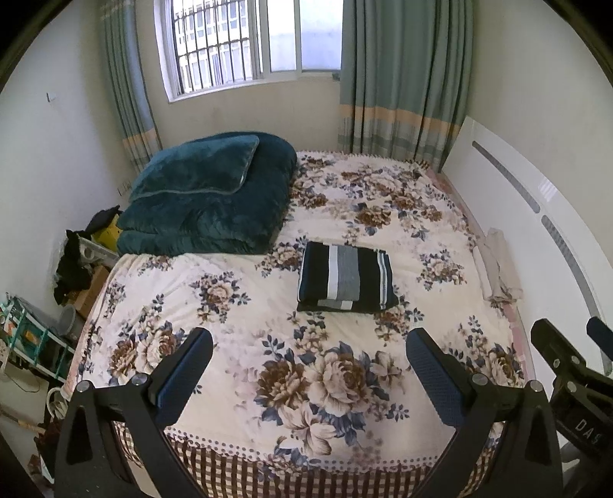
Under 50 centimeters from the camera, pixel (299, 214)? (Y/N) N
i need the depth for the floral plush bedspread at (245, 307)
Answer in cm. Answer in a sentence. In this image, the depth of the floral plush bedspread at (245, 307) is roughly 74.6 centimeters.
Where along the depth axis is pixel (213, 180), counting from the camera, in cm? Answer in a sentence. The estimated depth of pixel (213, 180) from the camera is 91.5 centimeters.
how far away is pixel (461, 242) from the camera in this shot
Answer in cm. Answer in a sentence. The distance between the lens and pixel (461, 242) is 91.9 centimeters.
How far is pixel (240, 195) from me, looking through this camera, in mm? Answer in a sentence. Along the camera's viewing axis, pixel (240, 195) is 888 millimeters out.
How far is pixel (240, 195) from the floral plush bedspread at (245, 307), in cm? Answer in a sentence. The vector from pixel (240, 195) to the floral plush bedspread at (245, 307) has a length of 44.1 centimeters.
